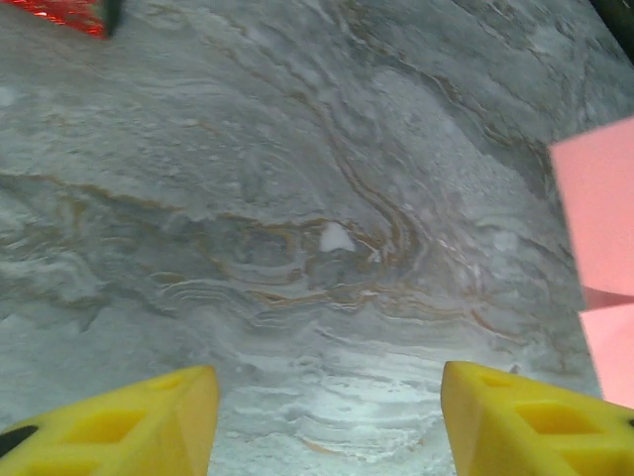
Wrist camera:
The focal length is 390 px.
The z-distance from the camera to the marble table at (298,198) is 22.7 cm.
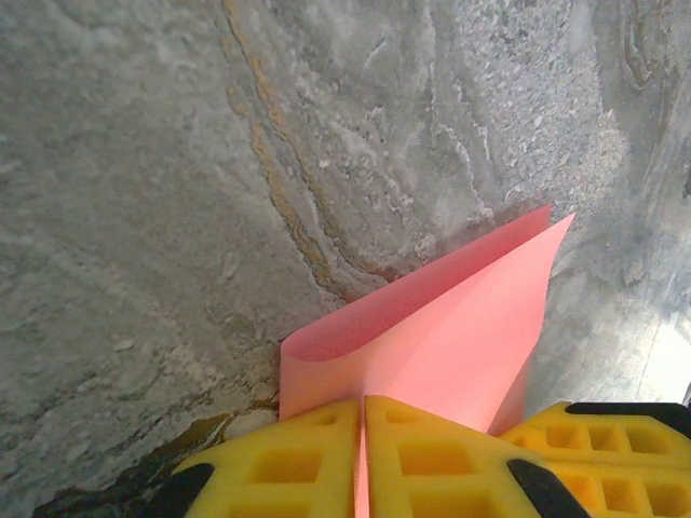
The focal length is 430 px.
The z-distance from the camera to the paper at (454,325) is 10.8 cm.
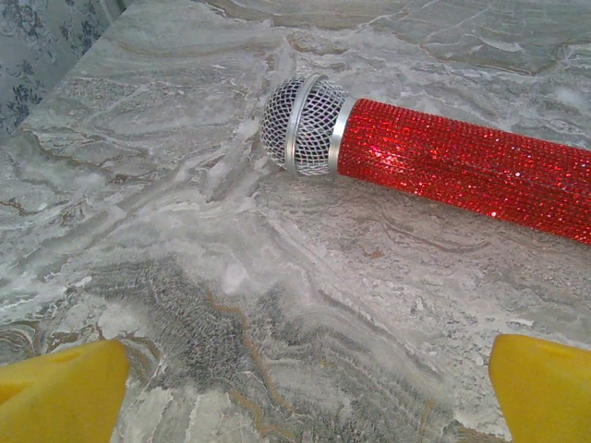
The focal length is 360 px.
The z-distance from the camera to the point at (30,57) is 31.9 cm.
